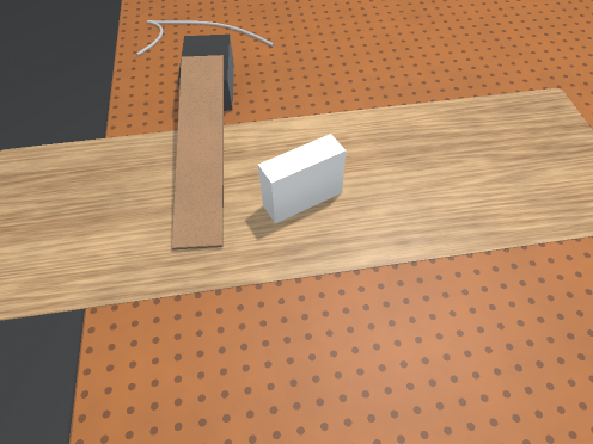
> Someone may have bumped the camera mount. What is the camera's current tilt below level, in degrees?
54 degrees
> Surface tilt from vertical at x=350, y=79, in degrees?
90 degrees
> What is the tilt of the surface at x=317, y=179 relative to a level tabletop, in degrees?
90 degrees
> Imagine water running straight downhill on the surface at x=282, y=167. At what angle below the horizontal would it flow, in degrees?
0 degrees
